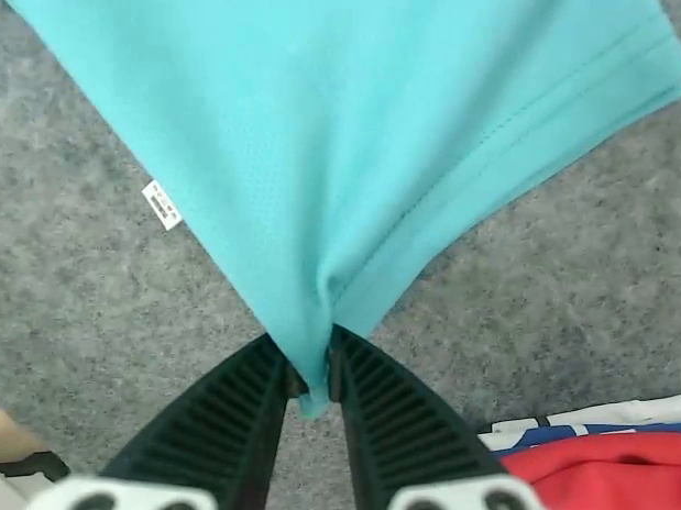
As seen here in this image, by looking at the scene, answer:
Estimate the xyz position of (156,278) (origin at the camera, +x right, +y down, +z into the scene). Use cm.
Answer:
(-6.3, 0.8, 17.2)

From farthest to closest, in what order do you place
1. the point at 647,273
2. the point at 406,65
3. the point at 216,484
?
the point at 647,273 > the point at 406,65 > the point at 216,484

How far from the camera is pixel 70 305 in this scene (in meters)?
0.17

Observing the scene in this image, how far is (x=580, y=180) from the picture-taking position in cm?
16.6

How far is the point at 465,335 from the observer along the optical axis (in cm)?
18.8

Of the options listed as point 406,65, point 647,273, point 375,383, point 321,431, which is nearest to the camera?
point 375,383

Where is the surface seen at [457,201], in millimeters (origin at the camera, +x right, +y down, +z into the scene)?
(37, -17, 154)

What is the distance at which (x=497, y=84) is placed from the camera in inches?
5.59

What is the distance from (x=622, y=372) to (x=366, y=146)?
14.3 centimetres

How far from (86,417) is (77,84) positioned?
124 mm

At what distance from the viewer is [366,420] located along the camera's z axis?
0.10m

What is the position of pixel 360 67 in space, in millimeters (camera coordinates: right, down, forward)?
(6, -52, 139)

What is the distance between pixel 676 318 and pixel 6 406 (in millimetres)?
257

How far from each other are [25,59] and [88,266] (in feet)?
0.21

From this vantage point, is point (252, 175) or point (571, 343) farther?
point (571, 343)

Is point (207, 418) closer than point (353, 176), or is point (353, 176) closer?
point (207, 418)

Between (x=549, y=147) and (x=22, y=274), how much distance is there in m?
0.18

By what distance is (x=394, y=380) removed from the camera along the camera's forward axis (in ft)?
0.35

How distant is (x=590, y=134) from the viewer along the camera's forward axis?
0.500 feet

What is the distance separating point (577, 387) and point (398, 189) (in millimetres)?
121

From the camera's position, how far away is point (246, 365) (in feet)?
0.37

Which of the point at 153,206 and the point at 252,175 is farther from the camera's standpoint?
the point at 153,206

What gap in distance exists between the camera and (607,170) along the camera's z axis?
165 millimetres
